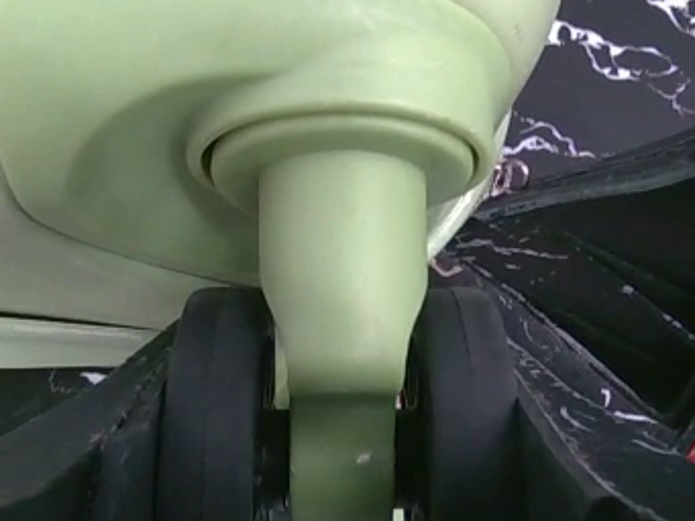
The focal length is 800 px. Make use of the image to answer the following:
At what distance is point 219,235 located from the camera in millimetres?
138

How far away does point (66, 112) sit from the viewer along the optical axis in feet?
0.352

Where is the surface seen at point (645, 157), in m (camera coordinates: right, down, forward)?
(0.073, -0.025, 0.192)

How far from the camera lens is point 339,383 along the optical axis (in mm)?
108

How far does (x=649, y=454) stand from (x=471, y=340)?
31 millimetres

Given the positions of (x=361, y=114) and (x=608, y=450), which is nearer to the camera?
(x=608, y=450)

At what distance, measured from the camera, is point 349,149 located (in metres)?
0.109

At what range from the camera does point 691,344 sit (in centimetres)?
18.1

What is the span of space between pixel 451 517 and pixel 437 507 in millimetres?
14

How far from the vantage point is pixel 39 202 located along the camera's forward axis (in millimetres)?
121

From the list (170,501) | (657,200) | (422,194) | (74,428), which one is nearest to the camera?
(170,501)

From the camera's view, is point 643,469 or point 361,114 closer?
point 643,469

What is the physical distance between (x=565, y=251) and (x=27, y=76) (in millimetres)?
137

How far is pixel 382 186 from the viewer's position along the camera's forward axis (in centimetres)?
11.0

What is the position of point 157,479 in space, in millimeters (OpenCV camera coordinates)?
(-18, 21, 77)

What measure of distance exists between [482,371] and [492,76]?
43 mm

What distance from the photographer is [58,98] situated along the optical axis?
106 mm

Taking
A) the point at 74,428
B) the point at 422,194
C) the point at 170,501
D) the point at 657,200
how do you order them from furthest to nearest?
the point at 657,200
the point at 422,194
the point at 74,428
the point at 170,501

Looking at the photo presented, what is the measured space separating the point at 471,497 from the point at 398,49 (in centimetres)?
5.9

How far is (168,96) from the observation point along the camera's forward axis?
10.6 centimetres

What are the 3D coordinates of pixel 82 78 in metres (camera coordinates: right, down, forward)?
(-0.035, -0.024, 0.104)

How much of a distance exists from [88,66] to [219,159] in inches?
0.83

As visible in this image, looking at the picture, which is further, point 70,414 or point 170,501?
point 70,414
